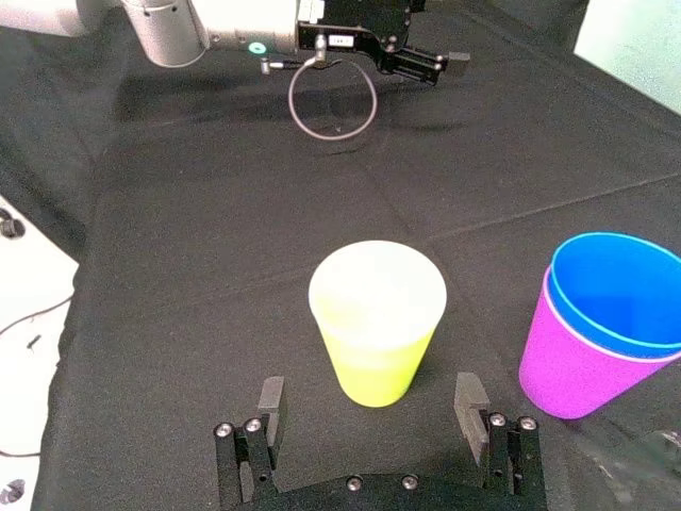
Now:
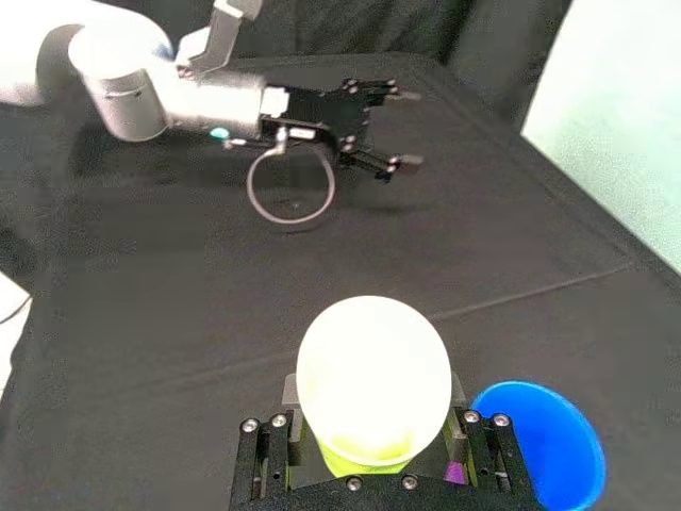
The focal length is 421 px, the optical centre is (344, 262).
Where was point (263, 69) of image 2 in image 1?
hidden
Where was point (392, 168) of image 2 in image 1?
[438, 66]
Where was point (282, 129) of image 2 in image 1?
[320, 36]
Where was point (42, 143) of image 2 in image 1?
[88, 117]
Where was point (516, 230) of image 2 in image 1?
[575, 138]
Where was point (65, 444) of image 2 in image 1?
[128, 344]
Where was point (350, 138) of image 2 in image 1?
[392, 39]
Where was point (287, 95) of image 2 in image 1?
[323, 2]
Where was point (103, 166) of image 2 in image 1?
[146, 110]
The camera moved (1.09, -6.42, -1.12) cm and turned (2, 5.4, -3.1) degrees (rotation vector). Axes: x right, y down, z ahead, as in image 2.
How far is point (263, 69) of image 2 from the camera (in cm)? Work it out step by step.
Same point in image 1: hidden, so can't triangulate
Depth: about 70.2 cm
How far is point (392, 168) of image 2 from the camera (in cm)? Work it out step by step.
Same point in image 1: (438, 66)
Lens distortion: small
With the camera's turn undone = (438, 66) rotated by (-2, -5.4, 3.1) degrees = (406, 91)
Disparity in y = 91 - 168 = -77 px
Pixels from centre = 91 - 262 = -171 px
Depth = (focal length * move down - pixels from centre * move ahead) / disparity = (421 * (-6.42) - (-171) * (-1.12)) / (-77) = (-2702.82 - 191.52) / (-77) = -2894.34 / (-77) = 37.6 cm
